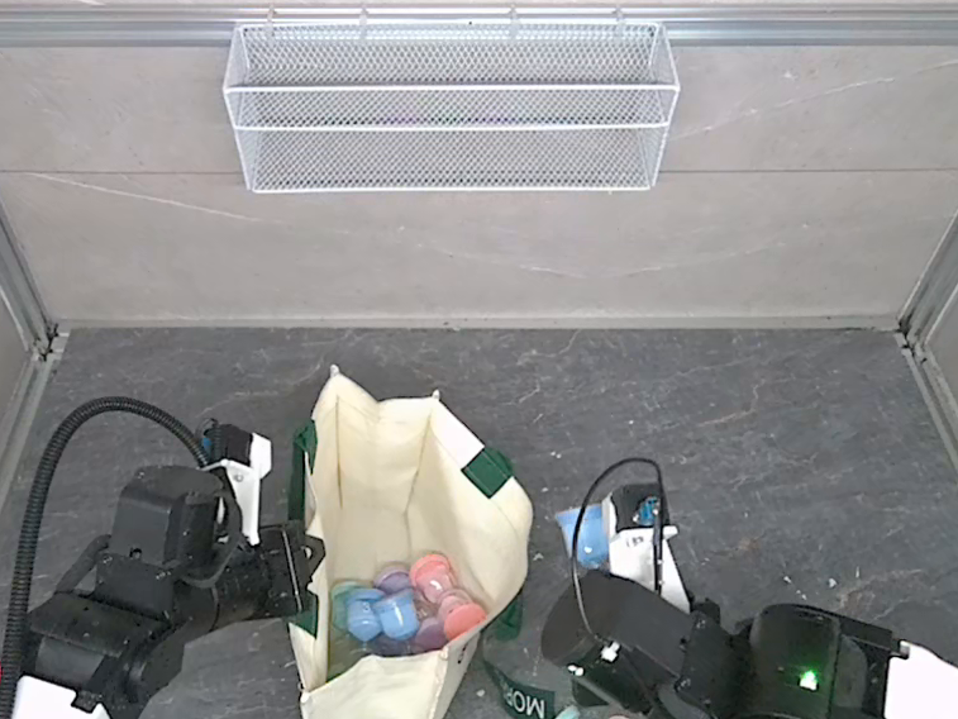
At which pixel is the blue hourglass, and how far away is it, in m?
(399, 614), 0.864 m
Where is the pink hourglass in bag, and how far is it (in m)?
(434, 577), 0.915 m
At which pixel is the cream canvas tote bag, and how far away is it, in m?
(395, 477), 0.962 m
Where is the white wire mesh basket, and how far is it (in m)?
(584, 115), 0.903 m
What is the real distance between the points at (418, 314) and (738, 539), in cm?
50.9
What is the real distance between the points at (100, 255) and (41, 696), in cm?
78.2
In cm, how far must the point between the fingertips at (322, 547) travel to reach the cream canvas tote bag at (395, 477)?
19.7
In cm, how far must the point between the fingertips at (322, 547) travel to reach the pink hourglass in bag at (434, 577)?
17.4
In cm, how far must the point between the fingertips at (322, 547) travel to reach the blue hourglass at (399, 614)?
13.0
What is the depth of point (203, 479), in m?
0.599
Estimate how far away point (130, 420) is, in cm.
64.1
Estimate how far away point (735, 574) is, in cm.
100.0
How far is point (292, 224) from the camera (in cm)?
117.4
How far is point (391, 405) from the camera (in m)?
0.862
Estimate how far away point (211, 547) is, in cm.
61.2
